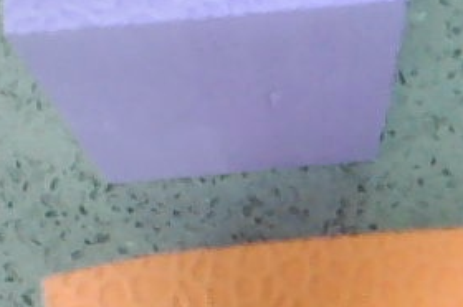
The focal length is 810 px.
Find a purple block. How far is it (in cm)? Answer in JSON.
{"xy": [200, 42], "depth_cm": 12.6}
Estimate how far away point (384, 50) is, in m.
0.13
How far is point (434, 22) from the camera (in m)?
0.18
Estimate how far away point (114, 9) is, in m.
0.12
